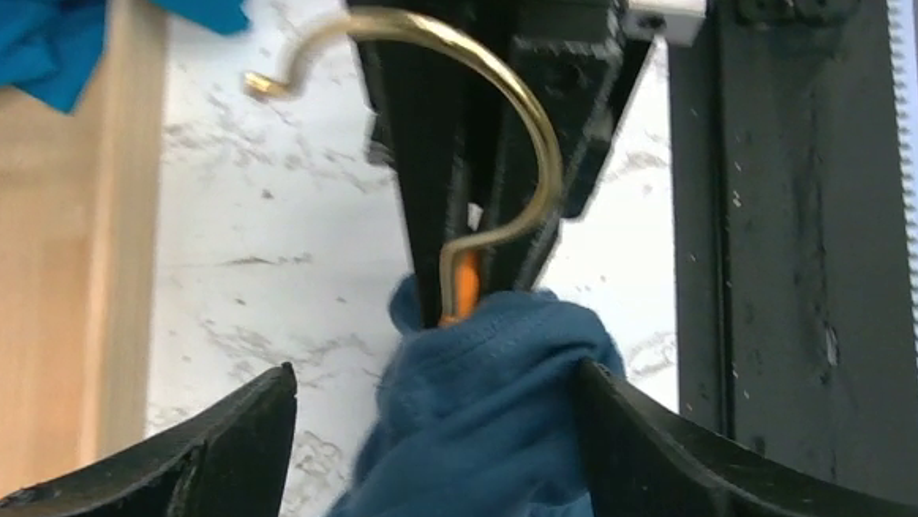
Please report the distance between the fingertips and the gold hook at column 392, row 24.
around 79 mm
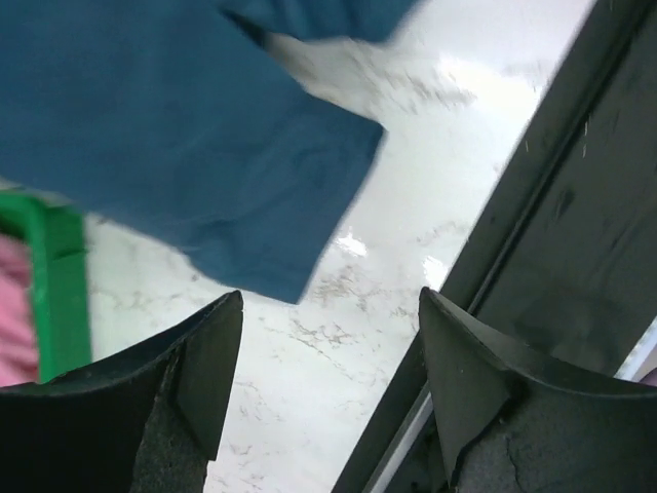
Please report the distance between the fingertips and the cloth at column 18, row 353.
around 292 mm
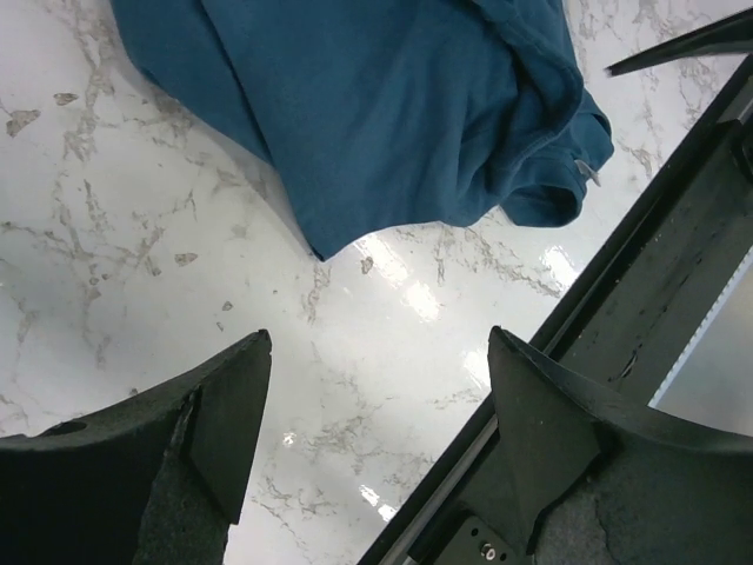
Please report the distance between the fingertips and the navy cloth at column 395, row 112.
around 144 mm
